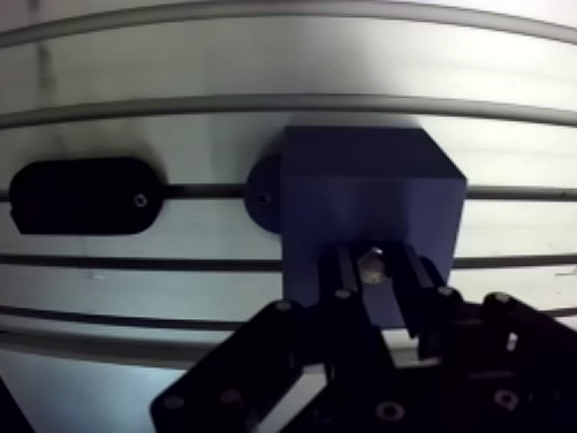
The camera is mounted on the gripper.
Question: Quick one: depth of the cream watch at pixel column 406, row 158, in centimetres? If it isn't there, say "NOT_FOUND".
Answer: NOT_FOUND

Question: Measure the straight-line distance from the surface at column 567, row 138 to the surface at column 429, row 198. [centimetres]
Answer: 13.1

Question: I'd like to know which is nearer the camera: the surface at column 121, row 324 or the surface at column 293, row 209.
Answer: surface at column 293, row 209

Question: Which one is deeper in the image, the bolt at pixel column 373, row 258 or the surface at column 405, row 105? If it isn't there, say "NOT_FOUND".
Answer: surface at column 405, row 105

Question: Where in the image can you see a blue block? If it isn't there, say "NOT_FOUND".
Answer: column 370, row 184

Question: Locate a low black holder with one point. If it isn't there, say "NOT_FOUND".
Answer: column 82, row 196

